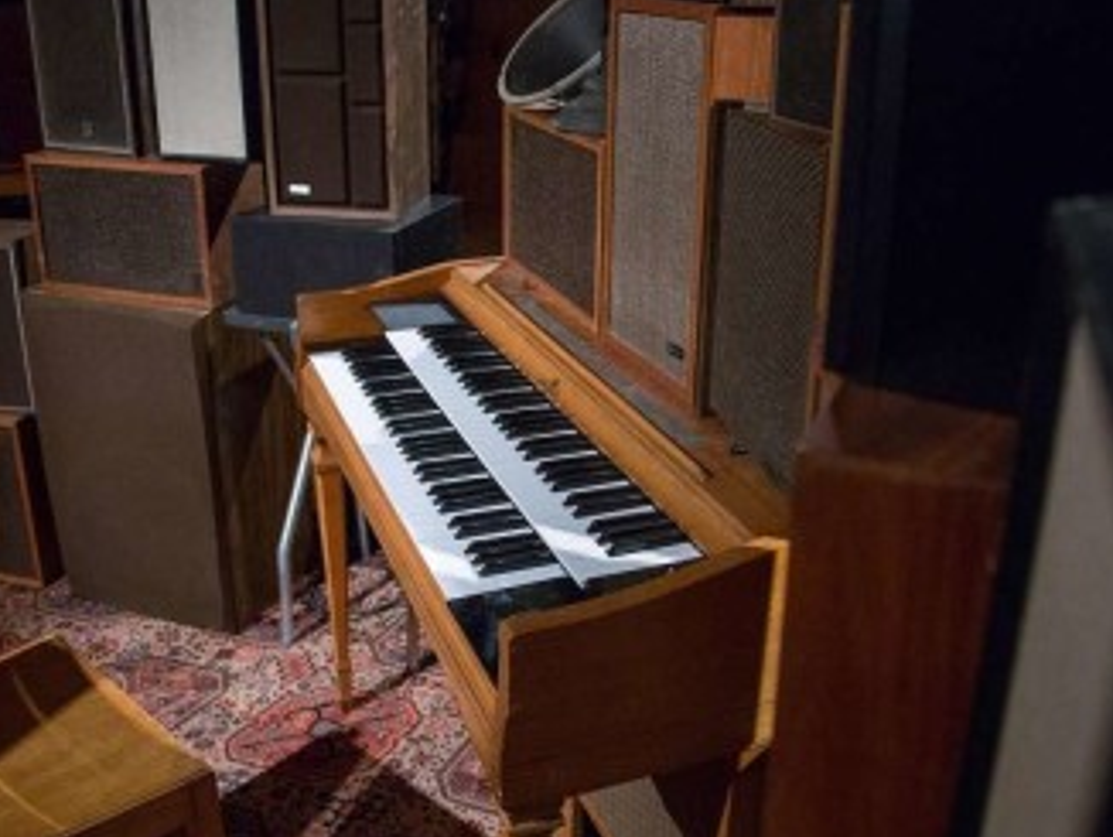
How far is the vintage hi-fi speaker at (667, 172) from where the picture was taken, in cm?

210.0 cm

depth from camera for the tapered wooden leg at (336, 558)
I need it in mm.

3013 mm

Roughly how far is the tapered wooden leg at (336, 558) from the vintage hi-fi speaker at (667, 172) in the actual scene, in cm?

123.5 cm

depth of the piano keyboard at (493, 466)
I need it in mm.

2289 mm

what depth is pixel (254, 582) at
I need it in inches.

136.1 in

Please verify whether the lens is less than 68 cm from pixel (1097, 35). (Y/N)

N

